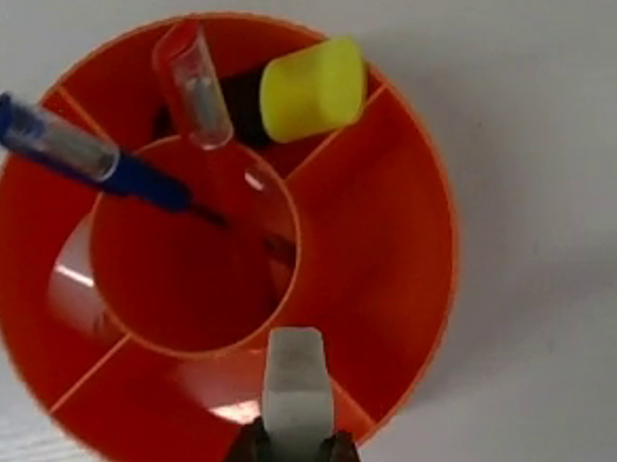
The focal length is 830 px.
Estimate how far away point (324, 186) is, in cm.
29.1
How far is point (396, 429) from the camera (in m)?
0.344
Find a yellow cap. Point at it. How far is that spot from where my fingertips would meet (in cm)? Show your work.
Where the fingertips would meet: pixel (298, 448), depth ≈ 14.9 cm
Yellow cap: pixel (309, 85), depth ≈ 24.5 cm
Ahead = object depth − fingertip depth = 24.5 − 14.9 = 9.6 cm
Right of the fingertips ≈ -0.1 cm
Down from the fingertips ≈ -9.5 cm
Distance = √(ahead² + right² + down²) = √(9.6² + (-0.1)² + (-9.5)²) = 13.5 cm
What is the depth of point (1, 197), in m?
0.263
